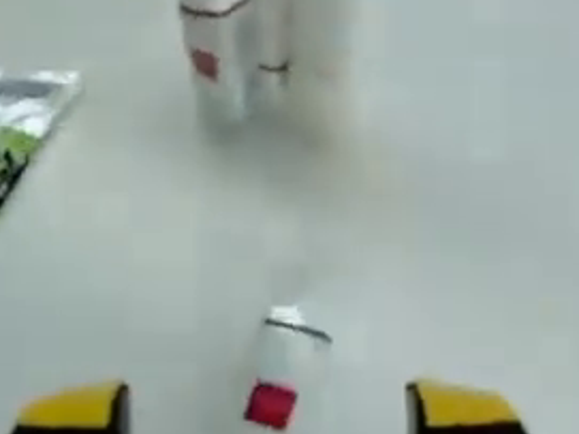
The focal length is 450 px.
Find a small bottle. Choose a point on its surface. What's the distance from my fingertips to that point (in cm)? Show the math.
Where the fingertips would meet: pixel (305, 372), depth ≈ 12.8 cm
Small bottle: pixel (214, 7), depth ≈ 18.6 cm
Forward = object depth − fingertip depth = 18.6 − 12.8 = 5.8 cm
Right of the fingertips ≈ -3.5 cm
Down from the fingertips ≈ -13.6 cm
Straight-line distance = √(forward² + right² + down²) = √(5.8² + (-3.5)² + (-13.6)²) = 15.2 cm
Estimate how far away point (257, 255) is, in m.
0.21
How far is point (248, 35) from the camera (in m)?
0.21
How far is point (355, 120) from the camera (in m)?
0.26
